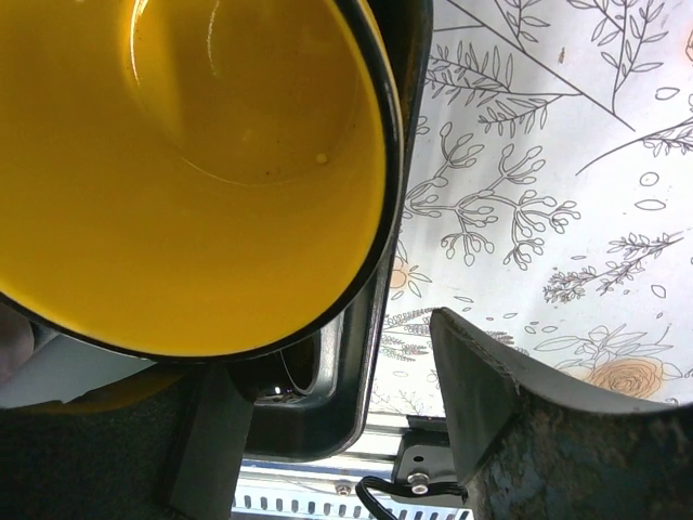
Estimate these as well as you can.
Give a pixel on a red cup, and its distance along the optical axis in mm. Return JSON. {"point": null, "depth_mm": null}
Measure the sideways offset of the yellow cup at x=196, y=161 from the jaws. Give it in mm. Return JSON. Count left as positive. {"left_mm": 51}
